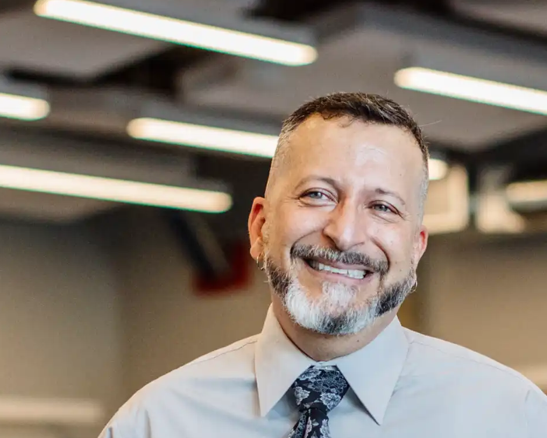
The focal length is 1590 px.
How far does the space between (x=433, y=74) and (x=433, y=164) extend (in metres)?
2.00

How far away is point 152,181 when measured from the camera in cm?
1029

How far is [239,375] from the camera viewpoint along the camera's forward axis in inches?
79.5

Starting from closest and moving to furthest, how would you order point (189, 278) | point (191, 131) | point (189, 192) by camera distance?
1. point (191, 131)
2. point (189, 192)
3. point (189, 278)

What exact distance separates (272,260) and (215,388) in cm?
18

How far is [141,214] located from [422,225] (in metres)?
11.0

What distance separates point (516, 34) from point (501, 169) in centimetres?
241

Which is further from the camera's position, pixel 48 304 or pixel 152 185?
pixel 48 304

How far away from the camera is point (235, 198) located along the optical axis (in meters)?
11.5

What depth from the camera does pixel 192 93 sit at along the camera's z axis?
8.34 m

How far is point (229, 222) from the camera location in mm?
11793

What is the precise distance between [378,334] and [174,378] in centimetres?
27

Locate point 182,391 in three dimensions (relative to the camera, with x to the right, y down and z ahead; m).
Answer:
(-0.12, 0.22, 2.02)

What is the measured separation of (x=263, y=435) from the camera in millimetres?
1969

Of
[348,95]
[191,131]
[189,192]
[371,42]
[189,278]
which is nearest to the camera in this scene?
[348,95]

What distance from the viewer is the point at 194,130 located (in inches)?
349

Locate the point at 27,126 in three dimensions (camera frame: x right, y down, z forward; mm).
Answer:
(-1571, -590, 10342)

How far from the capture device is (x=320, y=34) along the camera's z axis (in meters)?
7.41

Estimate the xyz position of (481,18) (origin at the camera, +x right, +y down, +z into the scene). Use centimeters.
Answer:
(100, -96, 767)

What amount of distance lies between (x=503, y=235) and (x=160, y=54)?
3043 millimetres

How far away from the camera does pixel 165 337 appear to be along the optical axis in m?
12.7

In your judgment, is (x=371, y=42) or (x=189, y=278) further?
(x=189, y=278)

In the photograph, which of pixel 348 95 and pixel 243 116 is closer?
pixel 348 95
